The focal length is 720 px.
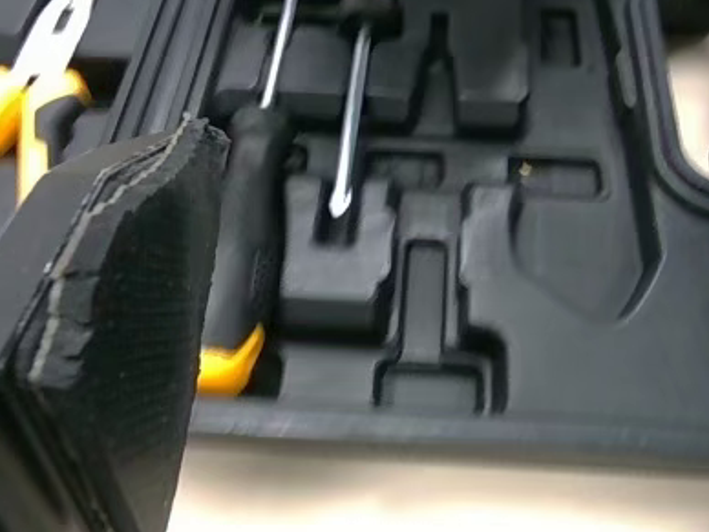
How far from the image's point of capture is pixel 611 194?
0.693ft

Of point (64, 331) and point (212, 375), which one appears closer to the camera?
point (64, 331)

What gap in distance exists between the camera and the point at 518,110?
229mm

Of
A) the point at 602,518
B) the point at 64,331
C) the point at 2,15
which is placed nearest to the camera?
the point at 64,331

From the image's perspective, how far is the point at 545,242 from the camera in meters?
0.21

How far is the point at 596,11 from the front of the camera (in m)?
0.25

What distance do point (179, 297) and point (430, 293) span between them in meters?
0.13

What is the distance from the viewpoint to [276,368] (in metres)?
0.19

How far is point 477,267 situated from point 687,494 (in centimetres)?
7.7

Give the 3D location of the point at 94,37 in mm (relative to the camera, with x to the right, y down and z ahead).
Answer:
(-86, -76, 239)

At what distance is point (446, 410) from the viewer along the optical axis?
0.578ft

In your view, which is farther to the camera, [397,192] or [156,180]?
[397,192]

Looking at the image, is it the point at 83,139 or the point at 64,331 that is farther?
the point at 83,139

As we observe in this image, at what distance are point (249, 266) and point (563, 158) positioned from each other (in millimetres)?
103

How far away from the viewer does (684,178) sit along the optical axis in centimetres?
20.2

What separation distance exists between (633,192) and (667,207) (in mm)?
13

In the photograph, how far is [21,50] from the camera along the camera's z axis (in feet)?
0.78

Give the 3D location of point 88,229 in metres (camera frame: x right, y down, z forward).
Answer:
(-0.023, -0.003, 0.066)

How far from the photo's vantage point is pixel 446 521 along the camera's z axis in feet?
0.58

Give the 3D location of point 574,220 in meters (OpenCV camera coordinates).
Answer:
(0.066, -0.014, 0.209)

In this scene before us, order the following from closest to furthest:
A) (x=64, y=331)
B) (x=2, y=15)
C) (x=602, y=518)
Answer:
(x=64, y=331)
(x=602, y=518)
(x=2, y=15)

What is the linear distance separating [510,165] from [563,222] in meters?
0.03

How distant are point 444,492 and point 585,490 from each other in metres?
0.03
